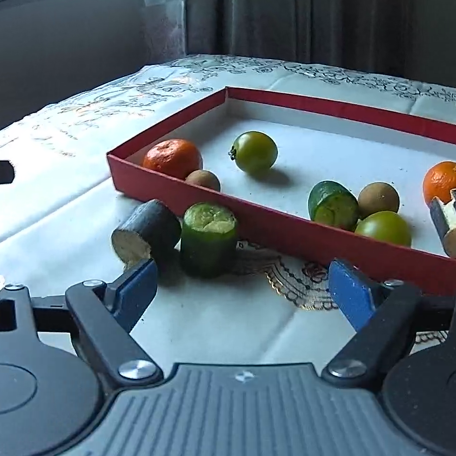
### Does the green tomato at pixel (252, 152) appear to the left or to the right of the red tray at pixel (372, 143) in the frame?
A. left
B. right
A

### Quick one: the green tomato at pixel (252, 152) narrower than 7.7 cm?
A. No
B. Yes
B

